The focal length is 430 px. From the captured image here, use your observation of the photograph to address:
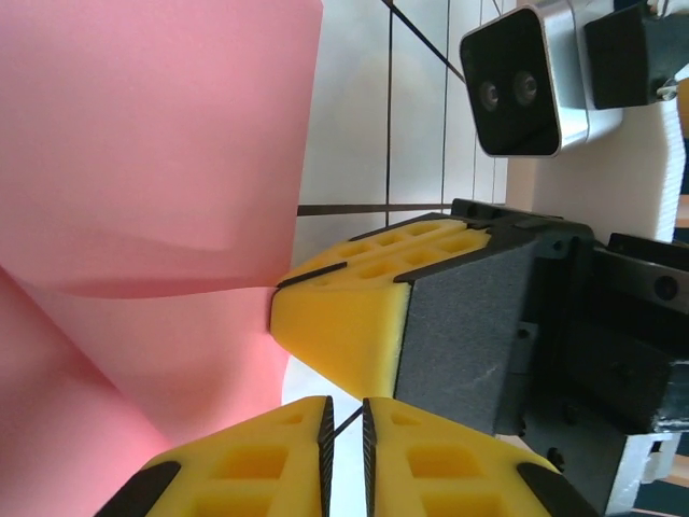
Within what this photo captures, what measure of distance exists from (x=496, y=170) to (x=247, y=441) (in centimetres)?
48.0

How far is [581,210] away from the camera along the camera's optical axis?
0.140 m

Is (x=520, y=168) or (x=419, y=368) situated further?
(x=520, y=168)

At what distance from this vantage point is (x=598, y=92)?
0.113 m

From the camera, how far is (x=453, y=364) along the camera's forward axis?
0.110m

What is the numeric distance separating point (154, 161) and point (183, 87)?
0.021 metres

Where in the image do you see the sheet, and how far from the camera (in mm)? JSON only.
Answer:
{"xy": [152, 161], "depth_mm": 101}

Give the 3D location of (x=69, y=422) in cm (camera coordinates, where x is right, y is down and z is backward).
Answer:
(-5.7, 3.4, -8.8)

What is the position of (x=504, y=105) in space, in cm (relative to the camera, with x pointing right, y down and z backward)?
(5.2, -5.0, -13.7)

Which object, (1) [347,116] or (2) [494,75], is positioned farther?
(1) [347,116]

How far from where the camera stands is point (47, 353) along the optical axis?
84 millimetres

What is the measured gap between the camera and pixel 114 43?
91mm

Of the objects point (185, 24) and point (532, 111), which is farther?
point (532, 111)

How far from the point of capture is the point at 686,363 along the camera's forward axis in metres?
0.095

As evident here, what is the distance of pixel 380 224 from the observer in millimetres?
218

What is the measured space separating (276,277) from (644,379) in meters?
0.107

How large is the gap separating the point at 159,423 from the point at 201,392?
0.047ft

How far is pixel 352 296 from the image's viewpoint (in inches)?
4.17
